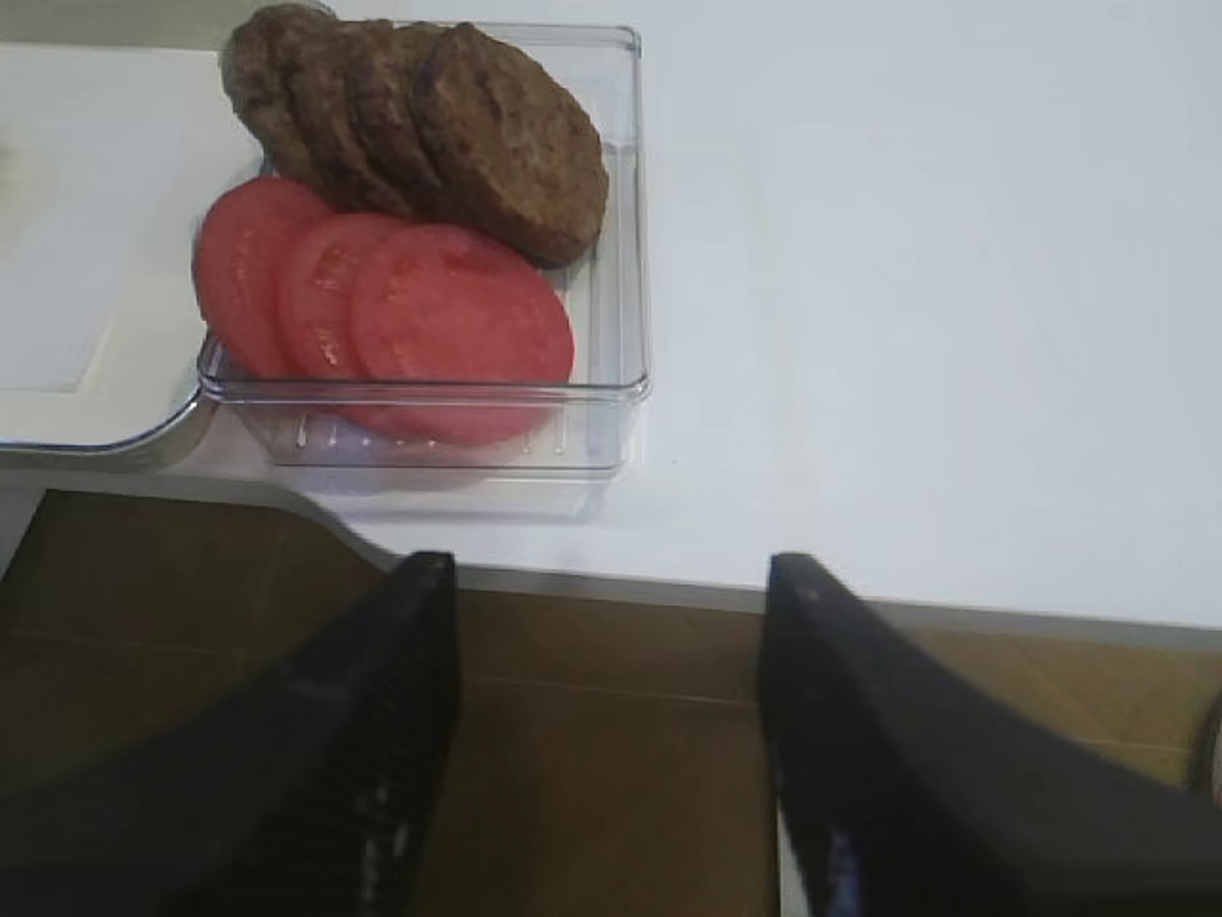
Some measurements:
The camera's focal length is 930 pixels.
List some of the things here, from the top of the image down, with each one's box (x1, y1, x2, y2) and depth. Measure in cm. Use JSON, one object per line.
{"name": "brown meat patty", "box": [220, 4, 336, 197], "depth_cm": 31.9}
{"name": "brown meat patty", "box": [283, 21, 418, 218], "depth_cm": 32.3}
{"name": "brown meat patty", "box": [411, 23, 609, 264], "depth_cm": 34.6}
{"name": "brown meat patty", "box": [346, 23, 449, 218], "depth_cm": 32.5}
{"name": "clear plastic container", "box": [199, 25, 651, 478], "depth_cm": 32.8}
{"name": "white tray", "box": [0, 44, 260, 451], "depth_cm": 39.6}
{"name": "red tomato slice", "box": [195, 178, 332, 376], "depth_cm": 28.7}
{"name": "red tomato slice", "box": [279, 214, 409, 378], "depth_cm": 29.6}
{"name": "red tomato slice", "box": [351, 225, 575, 445], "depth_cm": 31.0}

